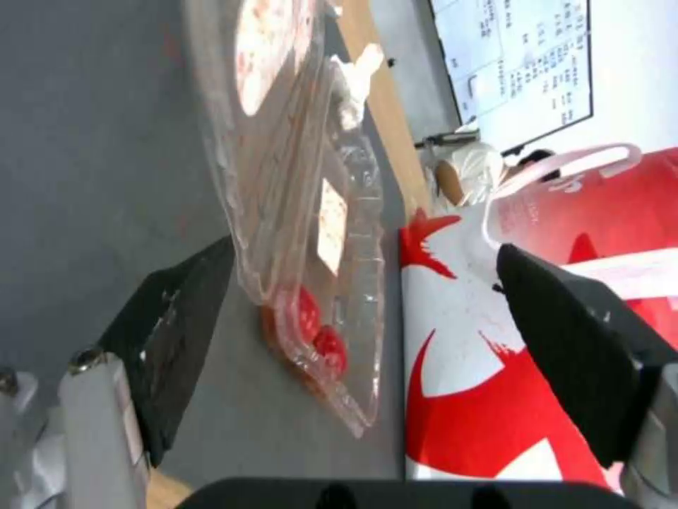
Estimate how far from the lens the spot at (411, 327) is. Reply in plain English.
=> It's roughly 38.3 centimetres from the lens.
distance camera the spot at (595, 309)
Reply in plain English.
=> It's 8.3 centimetres away.
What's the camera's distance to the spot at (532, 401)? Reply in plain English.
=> It's about 24.9 centimetres away.
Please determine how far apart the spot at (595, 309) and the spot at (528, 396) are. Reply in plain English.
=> 19.7 centimetres
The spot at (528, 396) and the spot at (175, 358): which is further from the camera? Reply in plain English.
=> The spot at (528, 396), I'd say.
